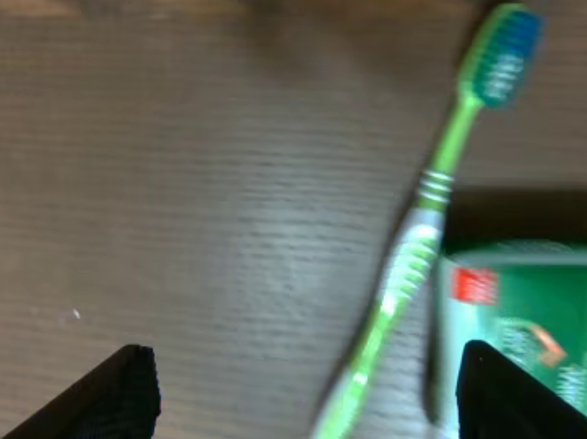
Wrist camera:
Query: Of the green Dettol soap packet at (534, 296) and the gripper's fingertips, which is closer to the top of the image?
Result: The green Dettol soap packet at (534, 296)
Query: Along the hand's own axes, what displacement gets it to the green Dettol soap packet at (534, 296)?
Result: Right by 7.6 centimetres, down by 3.1 centimetres, forward by 6.0 centimetres
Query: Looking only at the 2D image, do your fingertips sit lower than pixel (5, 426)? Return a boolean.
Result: False
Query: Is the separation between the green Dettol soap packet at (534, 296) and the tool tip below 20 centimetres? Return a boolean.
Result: True
